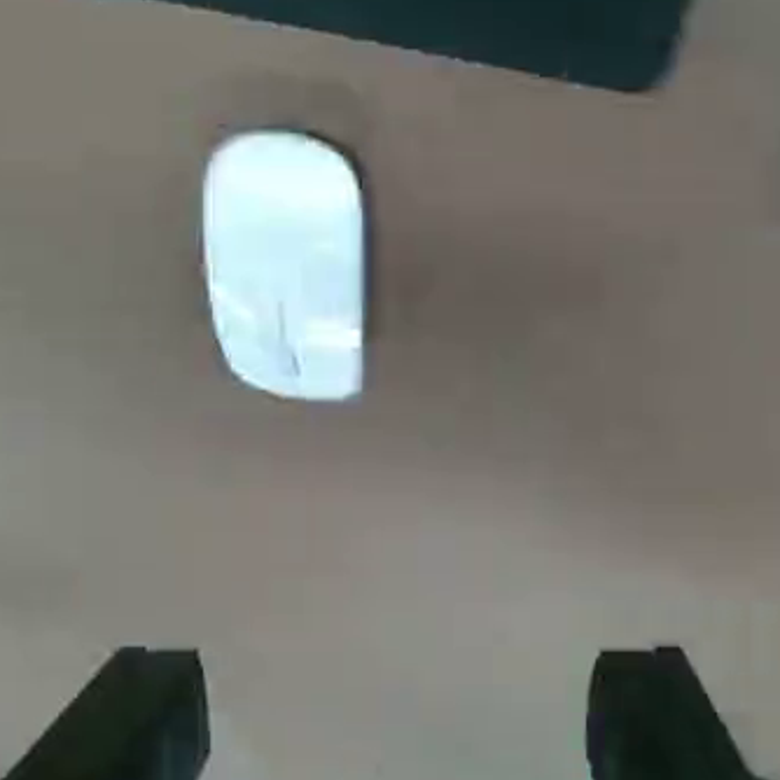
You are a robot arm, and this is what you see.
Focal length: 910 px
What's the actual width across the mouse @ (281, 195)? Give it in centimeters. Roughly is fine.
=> 6 centimeters
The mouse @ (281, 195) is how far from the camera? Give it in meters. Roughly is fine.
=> 0.31 meters
